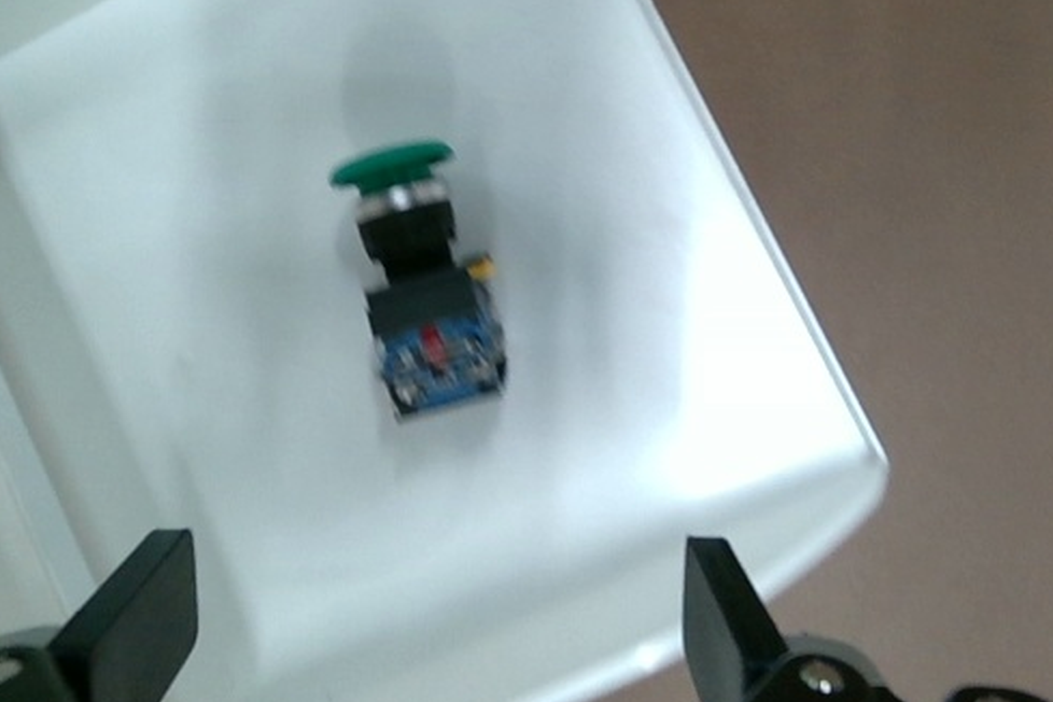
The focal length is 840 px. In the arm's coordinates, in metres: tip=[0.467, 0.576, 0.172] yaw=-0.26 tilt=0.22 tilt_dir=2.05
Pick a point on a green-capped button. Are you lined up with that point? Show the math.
Green-capped button: at (418, 283)
Where the gripper would land: (517, 449)
Offset right in the picture ≈ -0.025 m
Offset up in the picture ≈ 0.054 m
Picture right, in the arm's axes = (cos(yaw), sin(yaw)) = (cos(-0.26), sin(-0.26)) = (0.966, -0.257)
Picture up, in the arm's axes = (-sin(yaw), cos(yaw)) = (0.257, 0.966)
Move = offset right * picture right + offset up * picture up = -0.025 * (0.966, -0.257) + 0.054 * (0.257, 0.966) = (-0.010, 0.059) m
Goal = tip + move = (0.467, 0.576) + (-0.010, 0.059) = (0.457, 0.635) m
Length of the move = sqrt((-0.010)^2 + 0.059^2) = 0.060 m
Lined up (within 0.02 m)? 0.060 >= 0.02, so no
